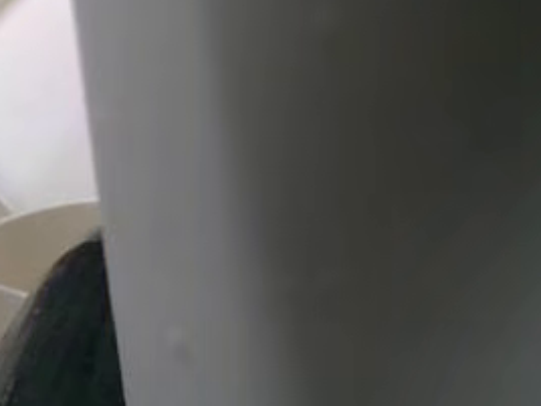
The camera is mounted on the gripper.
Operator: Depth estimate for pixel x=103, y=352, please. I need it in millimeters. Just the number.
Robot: 63
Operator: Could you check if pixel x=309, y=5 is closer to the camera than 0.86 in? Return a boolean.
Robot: false
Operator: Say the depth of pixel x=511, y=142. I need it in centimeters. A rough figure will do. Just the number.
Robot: 5
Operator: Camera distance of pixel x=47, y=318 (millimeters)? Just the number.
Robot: 65
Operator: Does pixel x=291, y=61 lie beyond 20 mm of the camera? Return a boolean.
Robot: true
